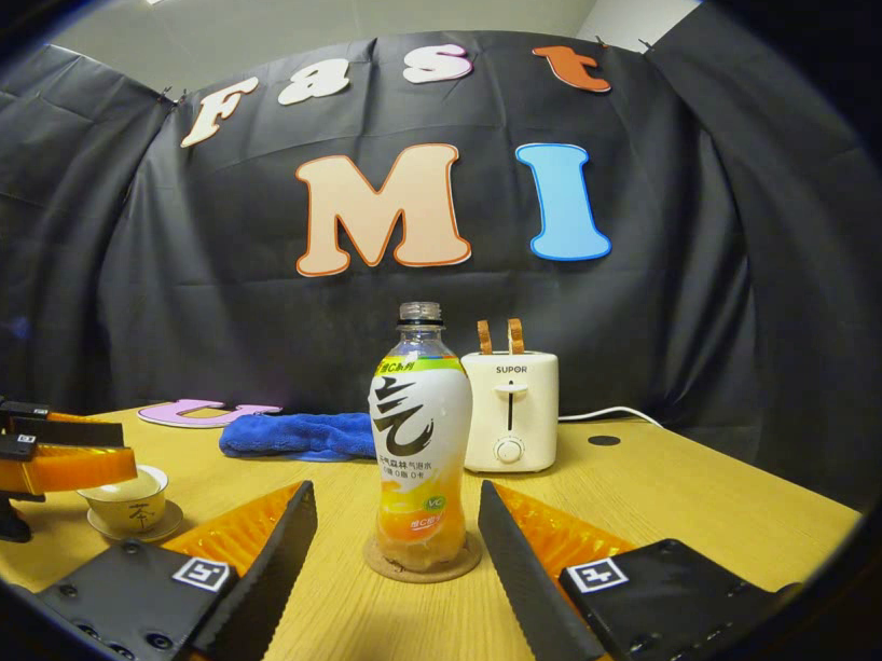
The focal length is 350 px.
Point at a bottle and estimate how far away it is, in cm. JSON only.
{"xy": [422, 393], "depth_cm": 19.9}
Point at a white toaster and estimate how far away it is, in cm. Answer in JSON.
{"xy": [513, 436], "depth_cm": 42.0}
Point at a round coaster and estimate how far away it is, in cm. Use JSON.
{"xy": [445, 570], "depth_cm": 20.4}
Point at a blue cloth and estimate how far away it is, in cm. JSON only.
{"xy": [312, 436], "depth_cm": 49.6}
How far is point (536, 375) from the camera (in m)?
0.418
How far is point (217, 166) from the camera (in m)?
0.776
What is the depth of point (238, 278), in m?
0.777
